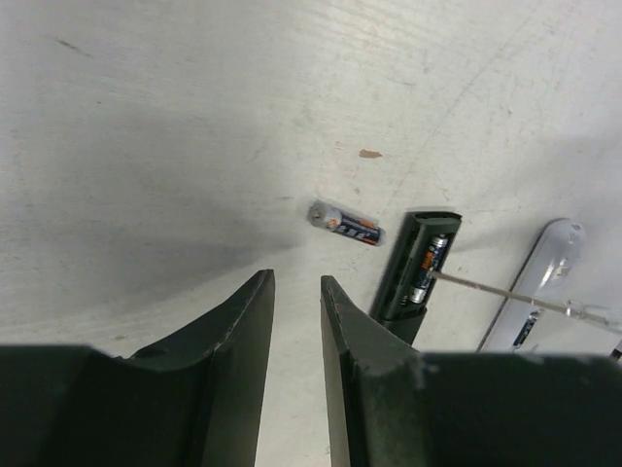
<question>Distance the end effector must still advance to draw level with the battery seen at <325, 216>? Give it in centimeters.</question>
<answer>2.9 centimeters from the fingertips.</answer>
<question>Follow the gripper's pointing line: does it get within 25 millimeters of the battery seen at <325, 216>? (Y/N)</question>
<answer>Y</answer>
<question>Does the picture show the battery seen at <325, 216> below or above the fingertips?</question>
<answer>The battery seen at <325, 216> appears above the fingertips in the picture.</answer>
